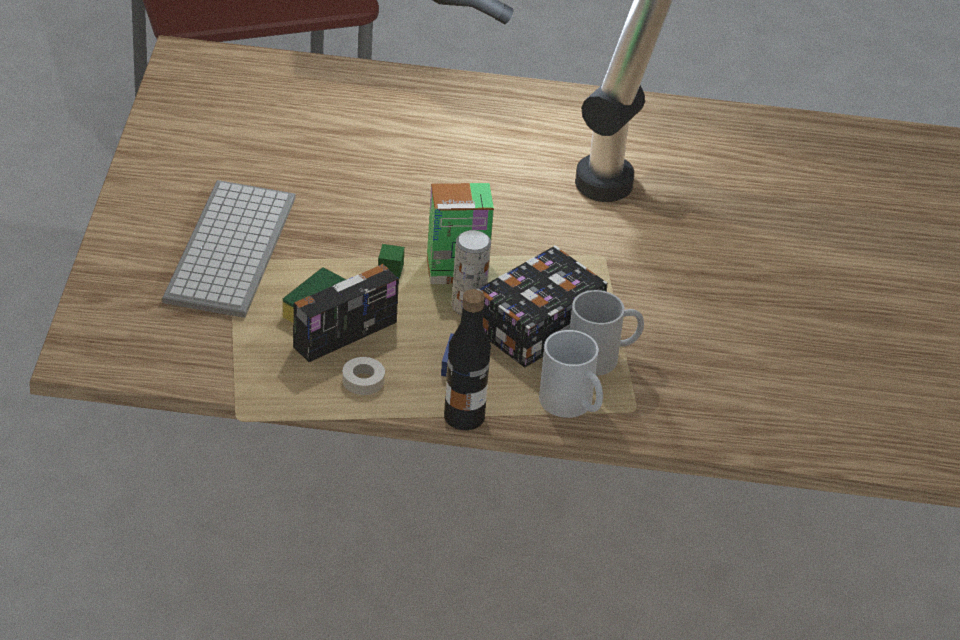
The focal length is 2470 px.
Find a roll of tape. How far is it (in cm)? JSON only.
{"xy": [361, 383], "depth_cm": 361.8}
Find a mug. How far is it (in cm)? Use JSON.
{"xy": [604, 325], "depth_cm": 362.5}
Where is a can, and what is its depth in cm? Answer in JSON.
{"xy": [470, 265], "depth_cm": 370.0}
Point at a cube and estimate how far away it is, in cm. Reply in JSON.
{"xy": [392, 258], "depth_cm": 381.1}
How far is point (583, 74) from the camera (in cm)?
545.5
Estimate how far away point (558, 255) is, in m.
3.772
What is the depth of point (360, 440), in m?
4.539
